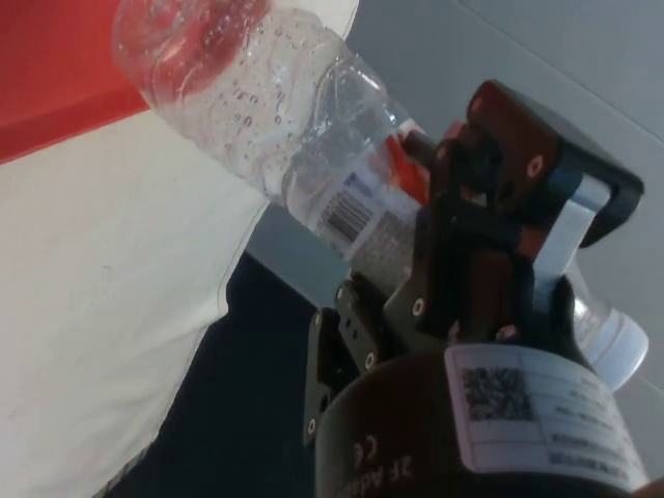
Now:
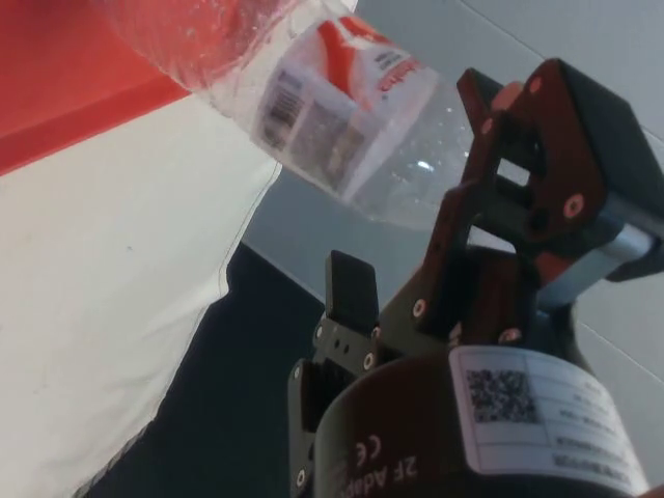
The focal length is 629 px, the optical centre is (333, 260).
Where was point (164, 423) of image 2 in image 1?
[165, 445]
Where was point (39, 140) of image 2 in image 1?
out of view
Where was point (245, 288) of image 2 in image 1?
[251, 306]
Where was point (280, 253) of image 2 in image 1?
[288, 270]
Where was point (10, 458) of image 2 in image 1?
out of view
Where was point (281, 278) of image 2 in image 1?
[288, 296]
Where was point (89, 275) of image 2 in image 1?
[66, 297]
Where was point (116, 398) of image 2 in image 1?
[110, 421]
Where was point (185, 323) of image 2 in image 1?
[182, 343]
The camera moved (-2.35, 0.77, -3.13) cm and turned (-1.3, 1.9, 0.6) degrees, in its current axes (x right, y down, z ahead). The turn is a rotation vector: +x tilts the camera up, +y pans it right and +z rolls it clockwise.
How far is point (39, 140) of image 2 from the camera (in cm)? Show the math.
In image 1: out of view, so can't triangulate
Estimated depth ≈ 31.8 cm
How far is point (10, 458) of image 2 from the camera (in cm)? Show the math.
In image 1: out of view, so can't triangulate
Estimated depth ≈ 62.5 cm
